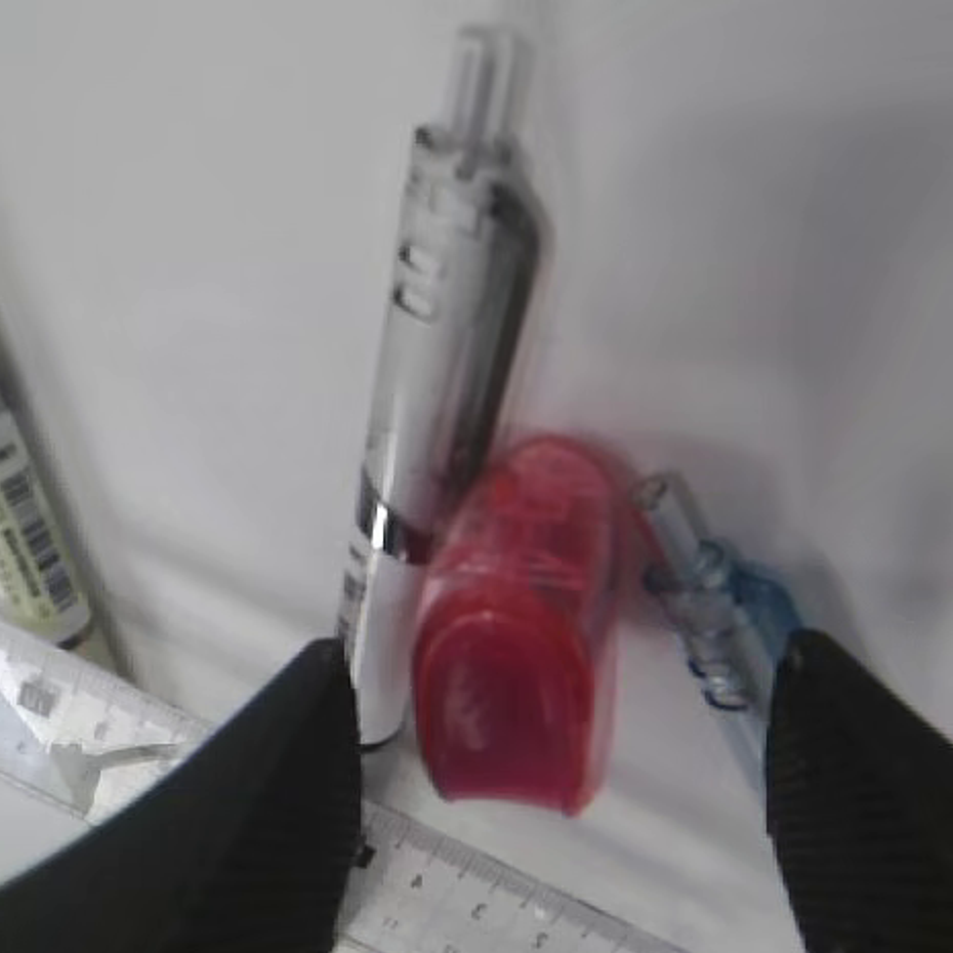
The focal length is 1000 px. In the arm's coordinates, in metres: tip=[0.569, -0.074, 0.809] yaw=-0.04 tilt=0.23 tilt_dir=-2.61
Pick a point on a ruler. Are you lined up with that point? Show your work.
Ruler: at (419, 900)
Where the gripper would land: (556, 664)
Offset right in the picture ≈ -0.020 m
Offset up in the picture ≈ -0.049 m
Picture right, in the arm's axes = (cos(yaw), sin(yaw)) = (cos(-0.04), sin(-0.04)) = (0.999, -0.040)
Picture up, in the arm's axes = (-sin(yaw), cos(yaw)) = (0.040, 0.999)
Move = offset right × picture right + offset up × picture up = -0.020 × (0.999, -0.040) + (-0.049) × (0.040, 0.999) = (-0.022, -0.048) m
New position = tip + move = (0.569, -0.074) + (-0.022, -0.048) = (0.547, -0.122) m
Length of the move = √((-0.022)² + (-0.048)²) = 0.053 m
Lined up (within 0.02 m)? 0.053 ≥ 0.02, so no
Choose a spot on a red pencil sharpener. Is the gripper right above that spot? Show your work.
Red pencil sharpener: at (515, 626)
Where the gripper would land: (556, 664)
Offset right in the picture ≈ -0.001 m
Offset up in the picture ≈ 0.019 m
Picture right, in the arm's axes = (cos(yaw), sin(yaw)) = (cos(-0.04), sin(-0.04)) = (0.999, -0.040)
Picture up, in the arm's axes = (-sin(yaw), cos(yaw)) = (0.040, 0.999)
Move = offset right × picture right + offset up × picture up = -0.001 × (0.999, -0.040) + 0.019 × (0.040, 0.999) = (0.000, 0.019) m
New position = tip + move = (0.569, -0.074) + (0.000, 0.019) = (0.569, -0.055) m
Length of the move = √(0.000² + 0.019²) = 0.019 m
Lined up (within 0.02 m)? 0.019 < 0.02, so yes
